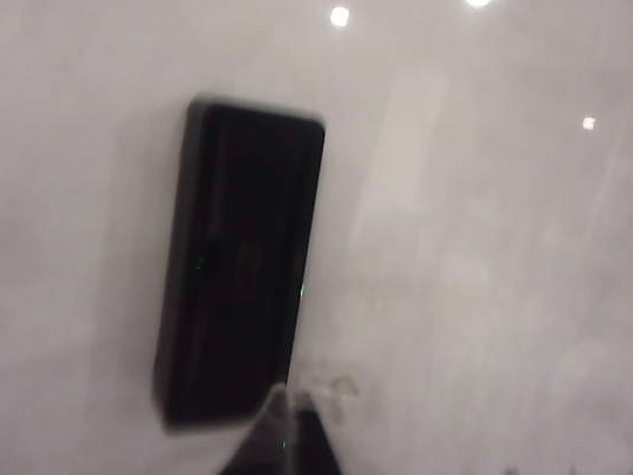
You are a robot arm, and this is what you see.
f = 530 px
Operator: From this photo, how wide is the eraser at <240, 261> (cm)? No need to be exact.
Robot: 6 cm
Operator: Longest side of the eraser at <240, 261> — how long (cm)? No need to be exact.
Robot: 13 cm
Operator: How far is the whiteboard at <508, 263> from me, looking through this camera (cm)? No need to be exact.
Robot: 30 cm
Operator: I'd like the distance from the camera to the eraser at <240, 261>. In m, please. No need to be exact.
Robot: 0.21 m
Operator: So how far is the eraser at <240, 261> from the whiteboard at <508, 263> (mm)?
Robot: 158 mm
